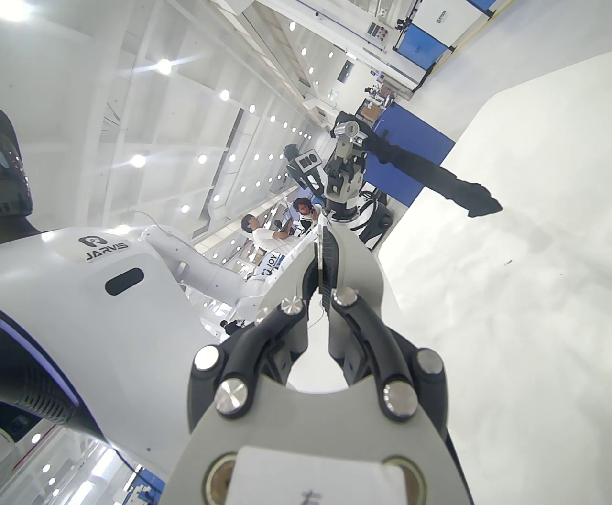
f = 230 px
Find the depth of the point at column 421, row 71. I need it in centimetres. 459.9 centimetres
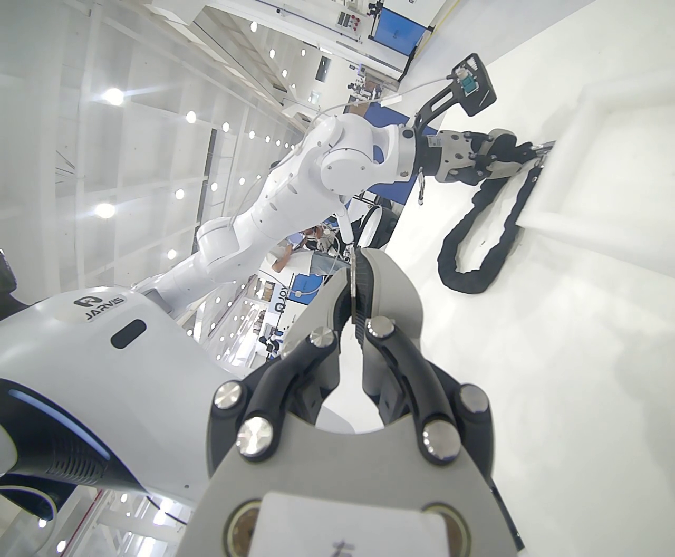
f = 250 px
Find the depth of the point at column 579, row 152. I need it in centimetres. 26.5 centimetres
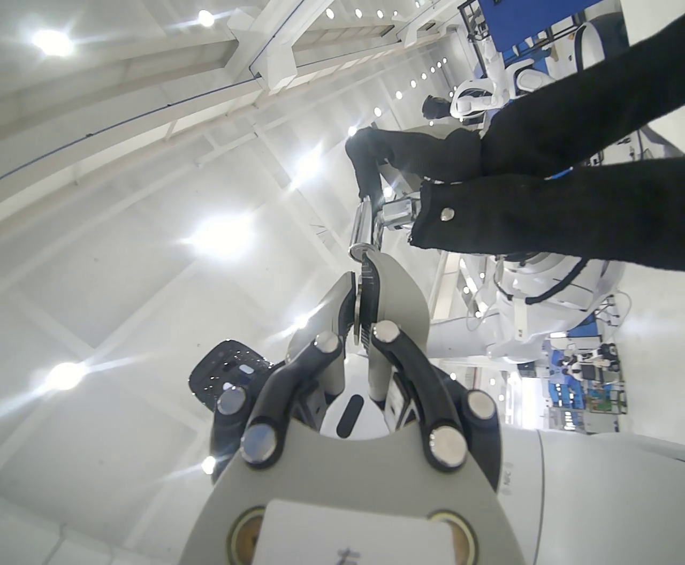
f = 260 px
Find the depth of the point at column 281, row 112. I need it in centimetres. 399.5 centimetres
